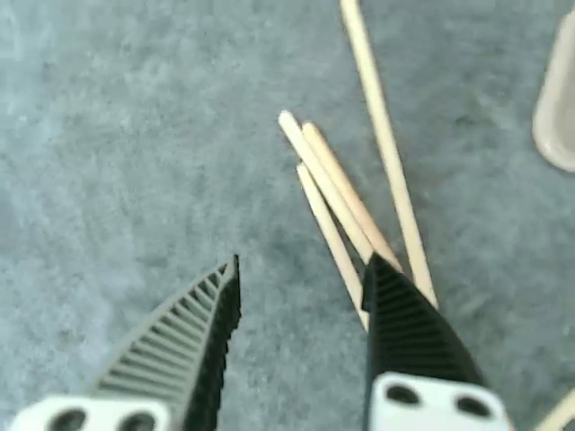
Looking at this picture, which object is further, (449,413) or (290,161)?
(290,161)

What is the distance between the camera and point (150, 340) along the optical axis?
0.301 ft

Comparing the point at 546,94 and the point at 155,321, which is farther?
the point at 546,94

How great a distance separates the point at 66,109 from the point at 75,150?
1.7cm

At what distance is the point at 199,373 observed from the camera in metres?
0.083

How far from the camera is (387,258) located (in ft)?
0.517

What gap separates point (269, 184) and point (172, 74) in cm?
6.0

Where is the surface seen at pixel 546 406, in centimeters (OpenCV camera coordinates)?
(10.1, 7.3, 15.7)

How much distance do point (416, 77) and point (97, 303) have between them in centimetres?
15.5

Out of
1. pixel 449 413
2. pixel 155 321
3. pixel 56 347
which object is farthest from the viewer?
pixel 56 347

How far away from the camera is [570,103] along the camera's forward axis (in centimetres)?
16.2

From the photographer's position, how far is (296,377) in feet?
0.514

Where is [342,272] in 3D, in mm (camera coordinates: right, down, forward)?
(22, 21, 157)

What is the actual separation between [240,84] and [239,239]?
63mm

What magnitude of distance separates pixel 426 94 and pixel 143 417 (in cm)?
15.2

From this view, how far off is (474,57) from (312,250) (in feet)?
0.342

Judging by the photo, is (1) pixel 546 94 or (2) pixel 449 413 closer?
(2) pixel 449 413

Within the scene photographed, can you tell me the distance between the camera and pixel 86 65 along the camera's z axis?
16.5 centimetres

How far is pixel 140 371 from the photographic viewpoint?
84 mm

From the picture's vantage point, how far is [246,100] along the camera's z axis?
16.4 centimetres

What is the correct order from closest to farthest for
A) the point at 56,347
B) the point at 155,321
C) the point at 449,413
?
1. the point at 449,413
2. the point at 155,321
3. the point at 56,347

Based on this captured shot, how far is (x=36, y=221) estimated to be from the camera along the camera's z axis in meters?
0.159

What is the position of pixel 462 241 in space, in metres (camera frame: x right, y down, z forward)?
(0.069, 0.010, 0.161)
